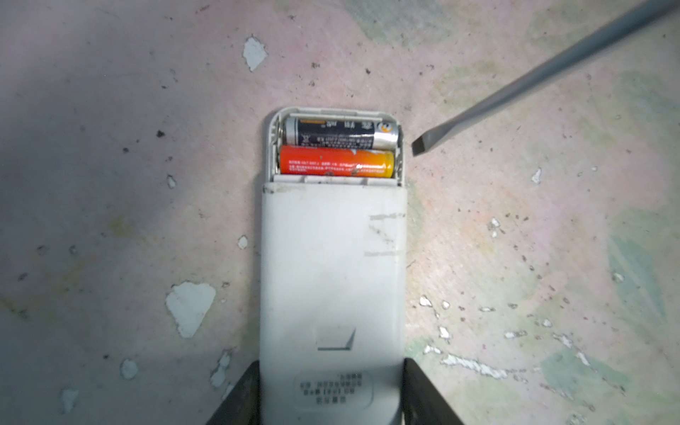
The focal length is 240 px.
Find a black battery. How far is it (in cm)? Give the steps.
Position in the image: (340, 132)
Edge pixels: (283, 131), (402, 136)
Size in the image = √((402 − 283)² + (136 − 131)²) = 119 px
Actual size ≈ 4.8 cm
Depth = focal length × actual size ÷ size in the image = 240 × 4.8 ÷ 119 = 9.7 cm
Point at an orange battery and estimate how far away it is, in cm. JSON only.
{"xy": [336, 164], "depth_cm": 8.8}
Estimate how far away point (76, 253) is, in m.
0.092
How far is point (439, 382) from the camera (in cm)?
10.6
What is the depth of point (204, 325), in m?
0.096
